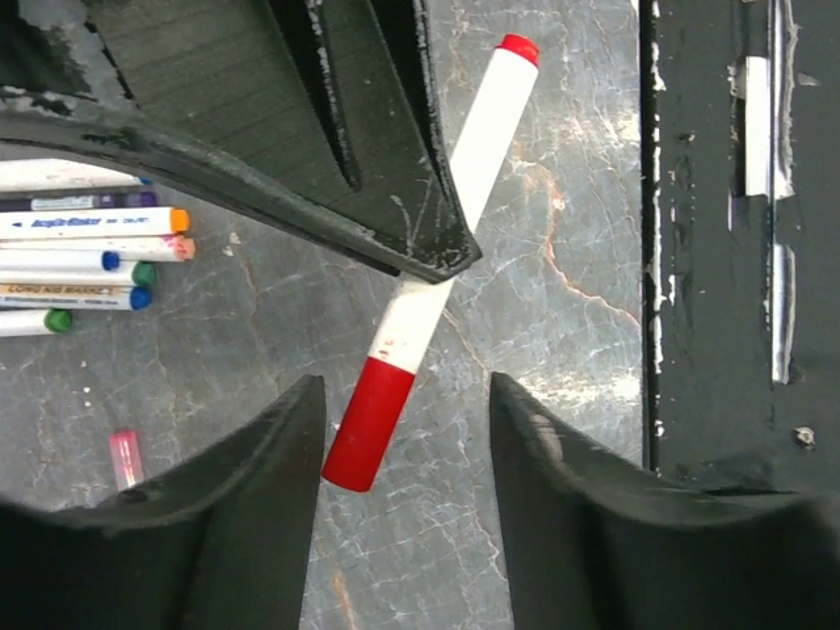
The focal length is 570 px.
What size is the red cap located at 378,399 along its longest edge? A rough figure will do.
3 cm
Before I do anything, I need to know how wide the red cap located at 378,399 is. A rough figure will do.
1 cm
